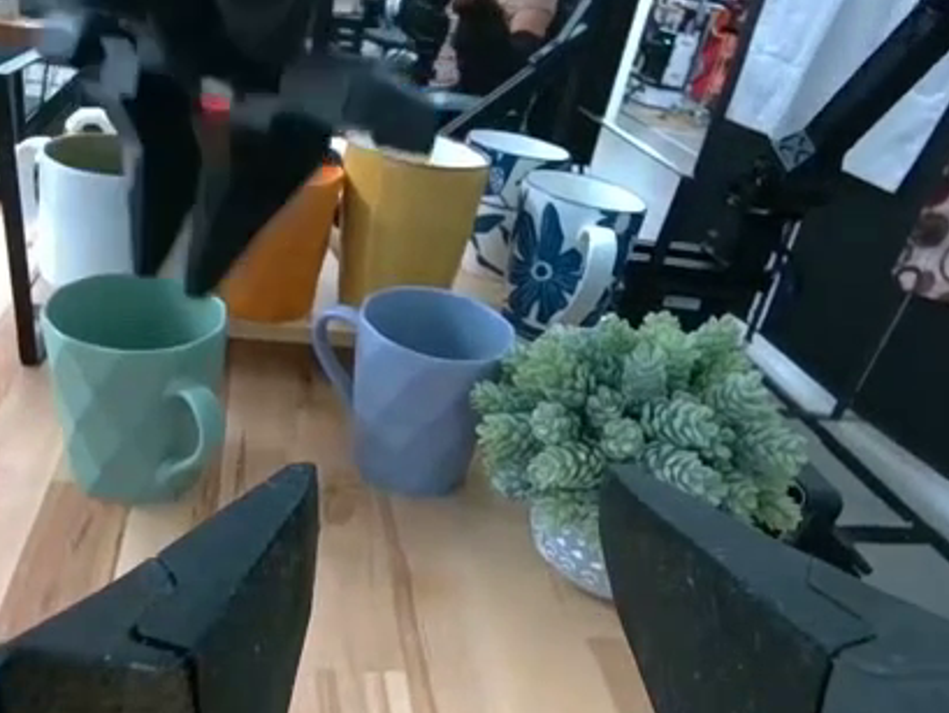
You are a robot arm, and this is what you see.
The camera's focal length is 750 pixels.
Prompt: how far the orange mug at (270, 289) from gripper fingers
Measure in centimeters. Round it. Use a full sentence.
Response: The straight-line distance between the gripper tips and the orange mug at (270, 289) is 40 cm.

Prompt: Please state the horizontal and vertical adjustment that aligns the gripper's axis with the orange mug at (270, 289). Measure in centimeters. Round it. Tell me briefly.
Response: Move 10 cm to the left and 6 cm down.

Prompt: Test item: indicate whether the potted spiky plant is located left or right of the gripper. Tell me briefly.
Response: The potted spiky plant lies to the gripper's right.

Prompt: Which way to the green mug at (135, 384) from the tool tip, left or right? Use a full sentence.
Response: To center on the green mug at (135, 384), the arm must translate left.

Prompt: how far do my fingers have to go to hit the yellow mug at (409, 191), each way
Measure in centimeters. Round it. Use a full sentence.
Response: Along the gripper's own axes, the yellow mug at (409, 191) is offset from the fingertips by 1 cm to the left, 0 cm up and 37 cm forward.

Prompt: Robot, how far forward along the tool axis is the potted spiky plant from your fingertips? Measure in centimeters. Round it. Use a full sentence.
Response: In the pointing direction, the distance still to close between the jaws and the potted spiky plant is 22 cm.

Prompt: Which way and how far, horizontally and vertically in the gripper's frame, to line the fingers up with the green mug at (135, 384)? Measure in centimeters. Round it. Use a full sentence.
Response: The gripper should go 14 cm to the left and 7 cm down.

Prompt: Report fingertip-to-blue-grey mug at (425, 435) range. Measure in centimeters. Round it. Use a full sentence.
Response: The gap between the jaw tips and the blue-grey mug at (425, 435) is about 31 cm.

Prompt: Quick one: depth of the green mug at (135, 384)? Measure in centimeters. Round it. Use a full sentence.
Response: The green mug at (135, 384) appears at a camera distance of 35 cm.

